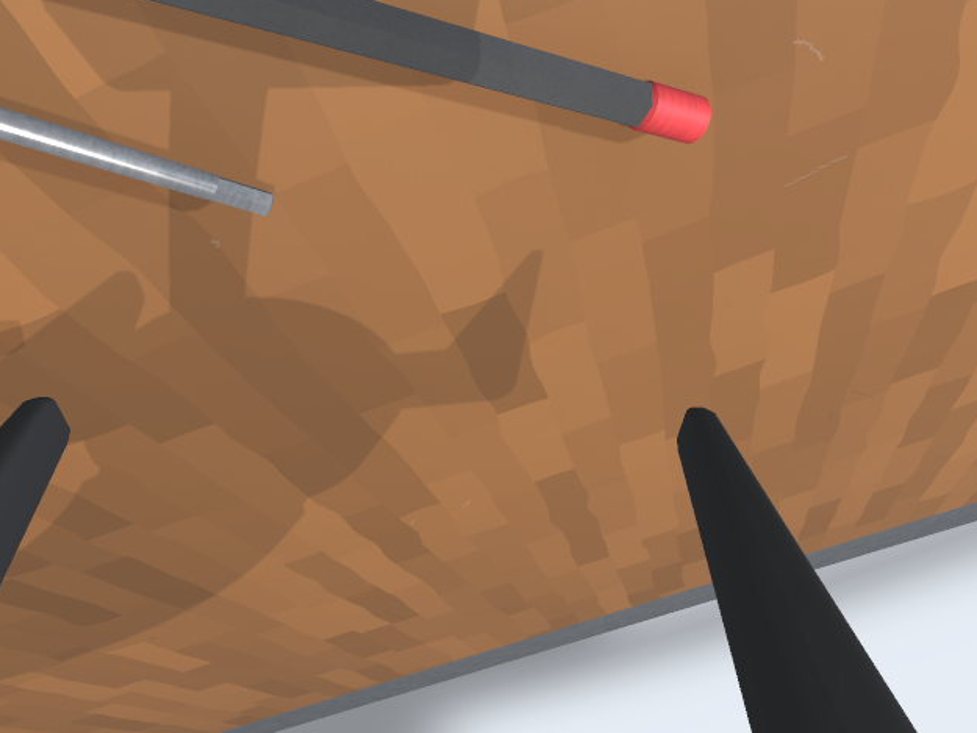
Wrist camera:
Distance from the fingertips to the pencil @ (438, 50): 59 millimetres.
Compared with the fingertips, the surface at (971, 85) sits off to the side by 121 millimetres right.
Moving straight along its axis, the tool tip reaches the level of the surface at (971, 85) after 87 millimetres.
Along where the gripper points, the separation between its tips and the surface at (404, 425) is 78 millimetres.
